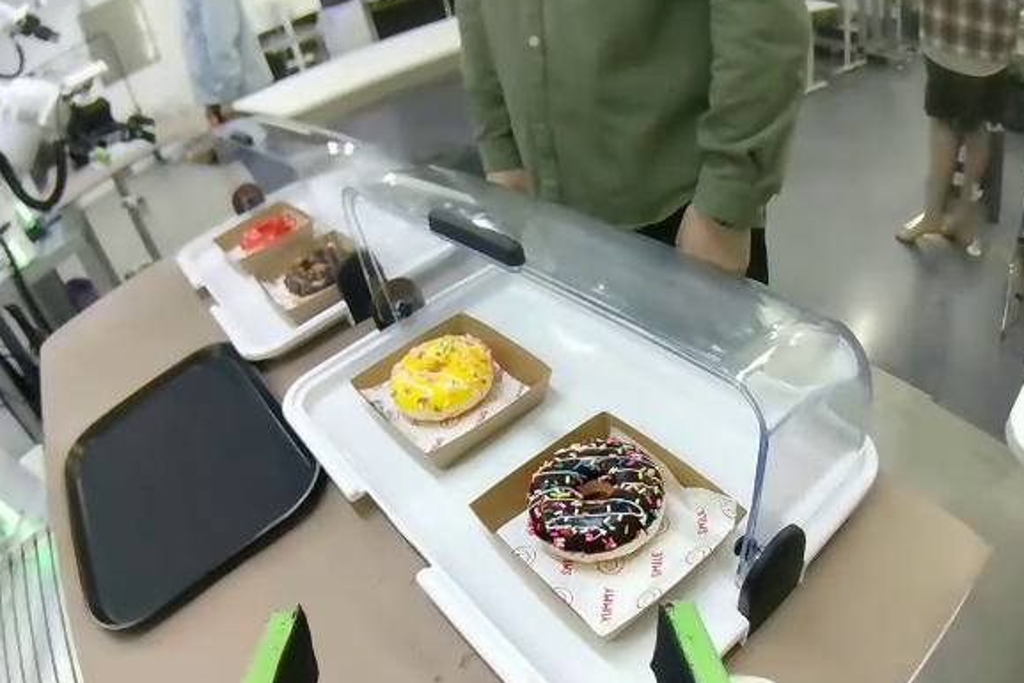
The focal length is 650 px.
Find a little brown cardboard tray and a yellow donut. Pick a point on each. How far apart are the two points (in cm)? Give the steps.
Little brown cardboard tray: pixel (517, 394), depth ≈ 53.9 cm
Yellow donut: pixel (442, 378), depth ≈ 51.5 cm
Offset across the image ≈ 6.1 cm
Depth offset = 53.9 - 51.5 = 2.4 cm
Straight-line distance = √(offset across the image² + depth offset²) = √(6.1² + 2.4²) = 6.6 cm
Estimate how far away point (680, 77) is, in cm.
58.9
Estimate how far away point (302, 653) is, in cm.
12.5
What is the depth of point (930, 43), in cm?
135.9
